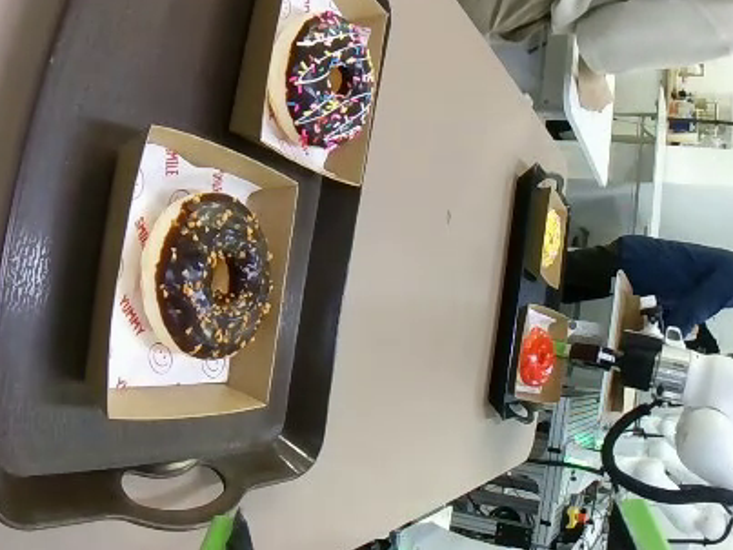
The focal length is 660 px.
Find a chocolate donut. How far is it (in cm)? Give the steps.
Position in the image: (206, 250)
Endpoints: (205, 193), (205, 357)
Size in pixels = 357 - 193 = 164 px
True size ≈ 9.0 cm
Depth = focal length × true size / size in pixels = 660 × 9.0 / 164 = 36.2 cm
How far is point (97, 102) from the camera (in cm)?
29.6
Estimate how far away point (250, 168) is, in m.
0.383
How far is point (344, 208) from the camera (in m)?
0.502
